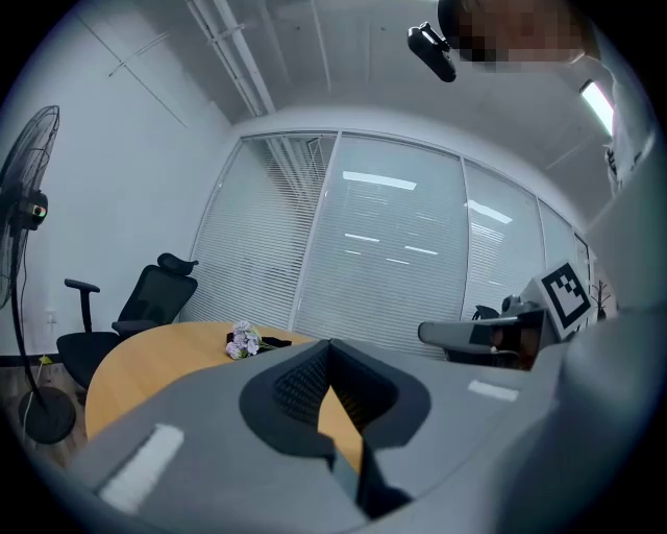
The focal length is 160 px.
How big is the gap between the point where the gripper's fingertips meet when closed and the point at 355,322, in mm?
901

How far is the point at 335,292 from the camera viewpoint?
3.231 feet

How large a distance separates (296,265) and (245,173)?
41.23 inches

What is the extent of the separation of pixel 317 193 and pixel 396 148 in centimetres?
80.7

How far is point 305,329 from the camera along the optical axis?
964 millimetres

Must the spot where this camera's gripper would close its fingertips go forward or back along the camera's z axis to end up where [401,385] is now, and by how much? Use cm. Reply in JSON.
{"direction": "back", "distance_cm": 5.8}

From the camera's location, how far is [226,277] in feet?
3.573

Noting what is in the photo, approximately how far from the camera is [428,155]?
1.059m

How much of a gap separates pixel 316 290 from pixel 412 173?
1.148 m

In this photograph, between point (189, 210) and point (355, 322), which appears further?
point (189, 210)

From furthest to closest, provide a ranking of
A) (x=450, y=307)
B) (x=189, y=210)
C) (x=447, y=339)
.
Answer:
(x=189, y=210) > (x=450, y=307) > (x=447, y=339)

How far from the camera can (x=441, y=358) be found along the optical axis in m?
0.809

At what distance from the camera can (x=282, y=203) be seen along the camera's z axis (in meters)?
1.136

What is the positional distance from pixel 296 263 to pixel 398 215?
778 millimetres

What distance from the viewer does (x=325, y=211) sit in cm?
108.3

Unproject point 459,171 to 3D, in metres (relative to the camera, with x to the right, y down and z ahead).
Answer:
(1.126, -0.779, 1.001)

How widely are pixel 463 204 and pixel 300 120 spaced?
170.6cm

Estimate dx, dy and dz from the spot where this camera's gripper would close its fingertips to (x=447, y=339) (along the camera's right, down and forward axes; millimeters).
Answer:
(107, 22, 11)

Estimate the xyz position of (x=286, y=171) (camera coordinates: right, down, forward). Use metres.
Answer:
(-0.355, -0.765, 1.195)

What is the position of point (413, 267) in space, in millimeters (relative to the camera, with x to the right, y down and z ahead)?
(553, 36, 943)

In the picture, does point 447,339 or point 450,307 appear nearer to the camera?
point 447,339

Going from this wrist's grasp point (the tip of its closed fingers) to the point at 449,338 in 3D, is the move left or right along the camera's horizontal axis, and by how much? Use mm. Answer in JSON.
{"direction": "right", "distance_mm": 109}

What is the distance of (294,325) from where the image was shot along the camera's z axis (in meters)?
0.972

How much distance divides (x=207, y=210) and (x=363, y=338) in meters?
1.688

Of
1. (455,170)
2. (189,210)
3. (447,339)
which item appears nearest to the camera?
(447,339)

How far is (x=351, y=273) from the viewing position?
99.2 centimetres

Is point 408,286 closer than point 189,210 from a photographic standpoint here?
Yes
